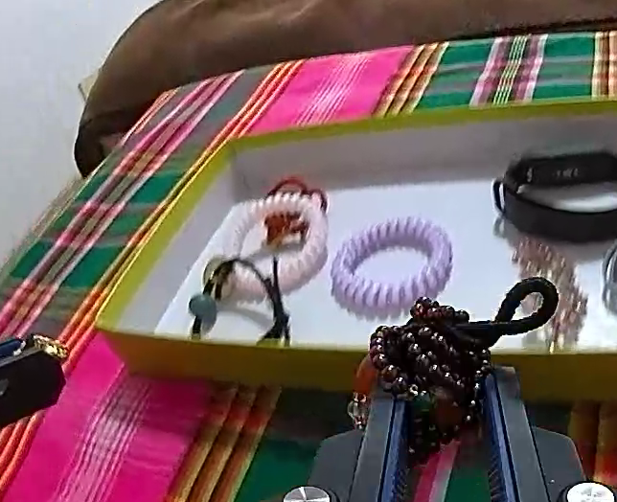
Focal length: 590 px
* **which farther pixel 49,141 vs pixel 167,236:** pixel 49,141
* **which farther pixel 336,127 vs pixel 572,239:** pixel 336,127
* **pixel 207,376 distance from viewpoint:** 0.247 m
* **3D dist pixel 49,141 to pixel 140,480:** 1.553 m
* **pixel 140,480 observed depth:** 0.227 m
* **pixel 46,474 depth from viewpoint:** 0.247 m
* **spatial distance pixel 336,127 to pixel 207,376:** 0.154 m
